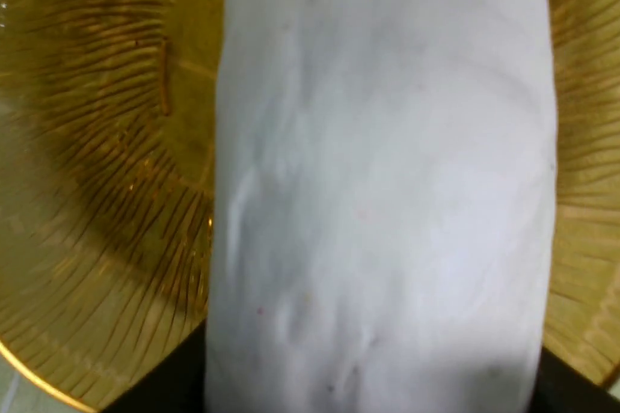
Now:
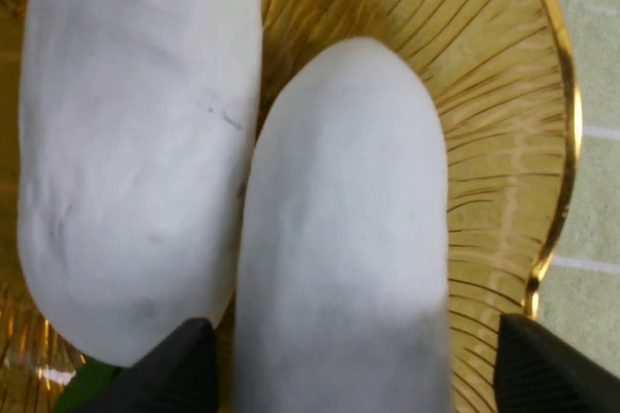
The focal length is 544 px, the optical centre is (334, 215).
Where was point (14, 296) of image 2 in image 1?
[178, 171]
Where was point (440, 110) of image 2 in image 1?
[614, 80]
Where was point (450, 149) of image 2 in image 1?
[612, 120]
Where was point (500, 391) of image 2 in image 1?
on the gripper
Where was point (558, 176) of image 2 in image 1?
out of view
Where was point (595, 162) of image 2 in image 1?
out of view
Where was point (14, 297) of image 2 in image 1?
[178, 173]
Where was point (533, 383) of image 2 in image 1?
on the gripper
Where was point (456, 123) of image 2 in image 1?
out of view
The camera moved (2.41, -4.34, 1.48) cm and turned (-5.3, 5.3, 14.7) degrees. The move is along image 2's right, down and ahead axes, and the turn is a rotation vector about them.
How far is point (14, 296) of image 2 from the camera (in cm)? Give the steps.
In image 1: (178, 171)
Lens distortion: small
Without the rotation = (178, 171) rotated by (5.3, -5.3, -14.7) degrees = (108, 168)
Shift in y = 168 - 296 = -128 px
Pixels from centre = 168 - 215 = -47 px
Depth = (focal length * move down - pixels from centre * move ahead) / shift = (544 * (-4.34) - (-47) * 1.48) / (-128) = (-2360.96 - (-69.56)) / (-128) = -2291.4 / (-128) = 17.9 cm
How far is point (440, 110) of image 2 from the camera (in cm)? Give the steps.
In image 1: (614, 80)
Lens distortion: small
Without the rotation = (614, 80) rotated by (5.3, -5.3, -14.7) degrees = (513, -29)
Shift in y = -29 - 110 = -139 px
Pixels from centre = -29 - 215 = -244 px
Depth = (focal length * move down - pixels from centre * move ahead) / shift = (544 * (-4.34) - (-244) * 1.48) / (-139) = (-2360.96 - (-361.12)) / (-139) = -1999.84 / (-139) = 14.4 cm
